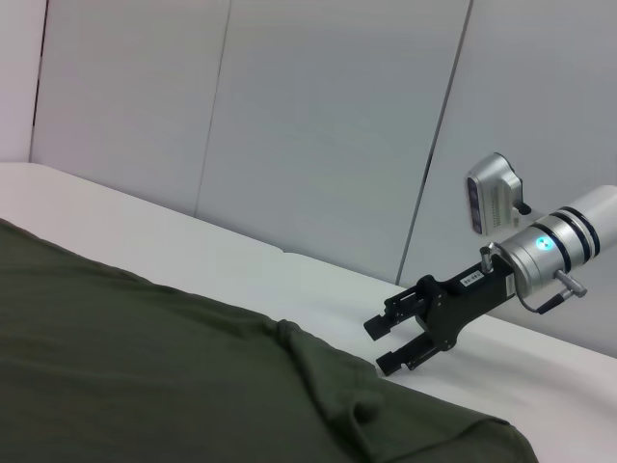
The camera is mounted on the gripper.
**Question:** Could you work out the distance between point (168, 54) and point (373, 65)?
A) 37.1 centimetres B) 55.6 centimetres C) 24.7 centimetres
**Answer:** A

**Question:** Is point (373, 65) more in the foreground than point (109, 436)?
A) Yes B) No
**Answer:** B

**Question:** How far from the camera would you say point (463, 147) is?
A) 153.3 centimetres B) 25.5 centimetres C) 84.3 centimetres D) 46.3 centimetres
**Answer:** C

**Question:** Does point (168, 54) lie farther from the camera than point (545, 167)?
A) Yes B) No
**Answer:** A

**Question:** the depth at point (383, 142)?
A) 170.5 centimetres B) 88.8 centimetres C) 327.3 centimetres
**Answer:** B

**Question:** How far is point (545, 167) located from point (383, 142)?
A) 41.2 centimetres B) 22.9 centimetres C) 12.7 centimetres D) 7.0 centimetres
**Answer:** B

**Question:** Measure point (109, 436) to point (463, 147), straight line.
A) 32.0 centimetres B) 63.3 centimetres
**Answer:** B

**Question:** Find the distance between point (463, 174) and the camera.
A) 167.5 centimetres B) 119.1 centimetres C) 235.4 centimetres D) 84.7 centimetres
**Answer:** D

